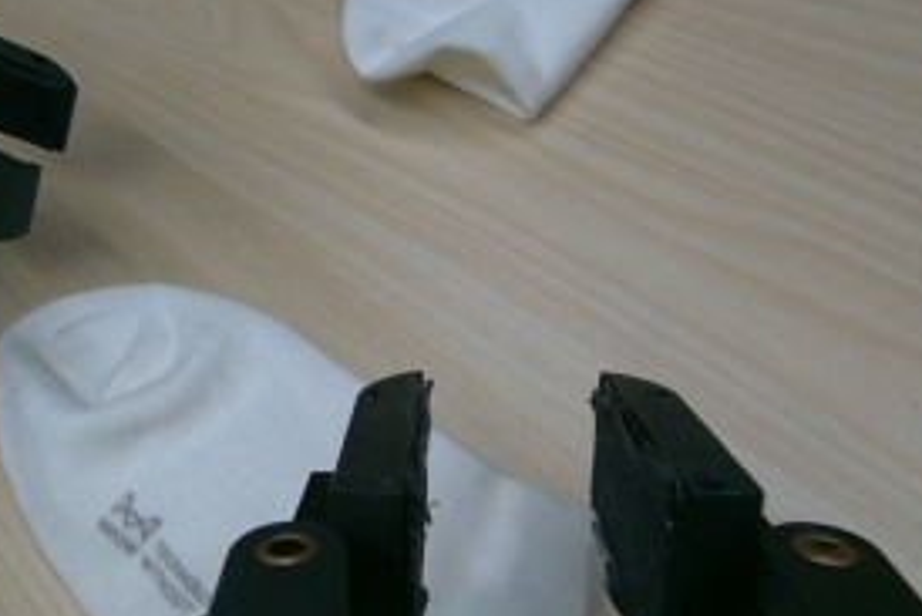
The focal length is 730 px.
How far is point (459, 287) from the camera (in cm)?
19.1
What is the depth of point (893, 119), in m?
0.199
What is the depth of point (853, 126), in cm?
20.0
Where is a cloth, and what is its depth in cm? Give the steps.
Pixel: (503, 38)
Endpoints: (348, 52), (590, 52)
Apparent span = 590 − 348 = 242 px
Actual span ≈ 7.3 cm
Distance from the camera = focal length × actual span / apparent span = 730 × 7.3 / 242 = 22.0 cm
